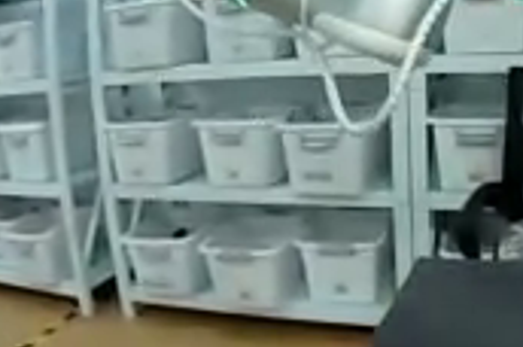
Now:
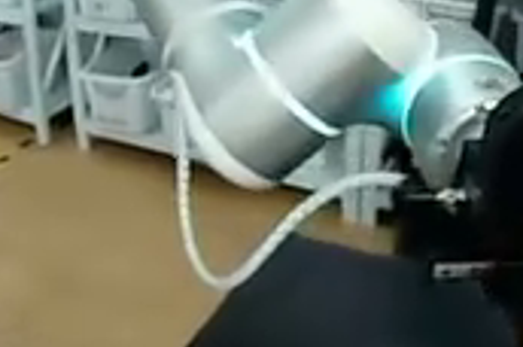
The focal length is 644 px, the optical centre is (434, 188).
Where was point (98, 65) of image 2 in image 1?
[138, 231]
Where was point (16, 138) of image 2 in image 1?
[59, 311]
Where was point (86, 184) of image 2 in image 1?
[140, 346]
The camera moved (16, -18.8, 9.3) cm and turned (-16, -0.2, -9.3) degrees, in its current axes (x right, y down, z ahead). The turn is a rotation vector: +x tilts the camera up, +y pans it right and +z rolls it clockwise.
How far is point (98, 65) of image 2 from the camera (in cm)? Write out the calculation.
Match in image 1: (138, 231)
Lens distortion: too large to triangulate
Depth ≈ 212.7 cm
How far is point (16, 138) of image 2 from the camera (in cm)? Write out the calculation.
Match in image 1: (59, 311)
Lens distortion: too large to triangulate
Depth ≈ 224.3 cm
